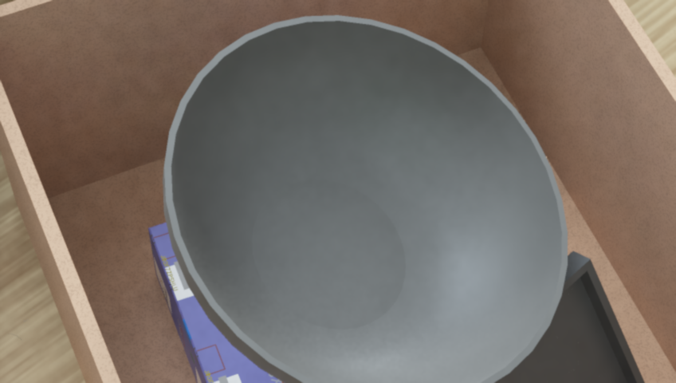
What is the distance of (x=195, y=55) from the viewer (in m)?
0.847

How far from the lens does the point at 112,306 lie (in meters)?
0.864

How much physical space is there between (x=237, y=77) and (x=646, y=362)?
28.9 cm

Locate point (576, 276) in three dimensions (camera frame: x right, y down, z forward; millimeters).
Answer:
(111, 39, 730)

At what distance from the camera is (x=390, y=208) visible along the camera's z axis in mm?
759

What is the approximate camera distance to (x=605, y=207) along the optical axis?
33.95 inches

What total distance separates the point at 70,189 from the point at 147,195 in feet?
0.144

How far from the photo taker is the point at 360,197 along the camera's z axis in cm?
75.7

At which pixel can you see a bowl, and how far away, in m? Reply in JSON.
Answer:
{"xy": [363, 207], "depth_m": 0.755}

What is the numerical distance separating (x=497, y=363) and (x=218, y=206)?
0.145 metres

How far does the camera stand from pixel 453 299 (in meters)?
0.740

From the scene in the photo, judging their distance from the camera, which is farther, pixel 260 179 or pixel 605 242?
pixel 605 242

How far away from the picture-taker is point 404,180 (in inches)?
30.09

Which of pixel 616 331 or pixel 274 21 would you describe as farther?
pixel 274 21

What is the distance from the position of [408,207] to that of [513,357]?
0.361ft

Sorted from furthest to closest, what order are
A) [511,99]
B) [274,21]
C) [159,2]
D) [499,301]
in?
[511,99]
[274,21]
[159,2]
[499,301]

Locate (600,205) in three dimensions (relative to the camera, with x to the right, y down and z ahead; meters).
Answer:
(0.145, 0.008, 0.868)

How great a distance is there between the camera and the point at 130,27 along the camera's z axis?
0.805m
